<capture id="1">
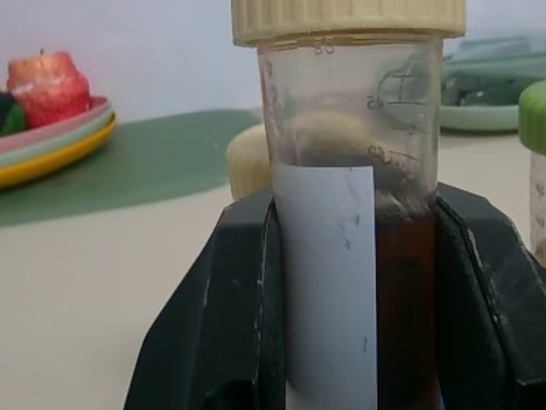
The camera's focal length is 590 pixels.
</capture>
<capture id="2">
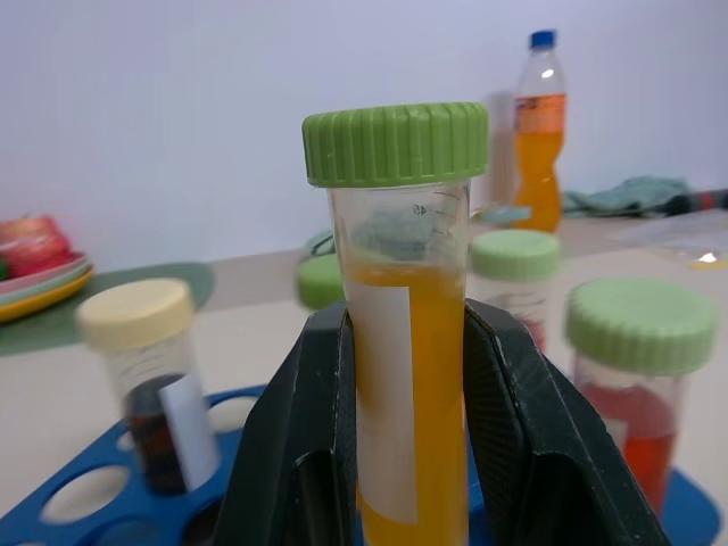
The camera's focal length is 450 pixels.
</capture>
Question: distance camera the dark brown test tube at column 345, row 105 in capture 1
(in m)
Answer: 0.077

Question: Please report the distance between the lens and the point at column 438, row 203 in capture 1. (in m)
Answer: 0.085

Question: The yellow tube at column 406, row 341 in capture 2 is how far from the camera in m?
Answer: 0.084

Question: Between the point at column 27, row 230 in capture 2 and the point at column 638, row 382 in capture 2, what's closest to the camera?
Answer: point at column 638, row 382 in capture 2

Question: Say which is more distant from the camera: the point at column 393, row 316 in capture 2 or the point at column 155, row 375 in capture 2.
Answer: point at column 155, row 375 in capture 2

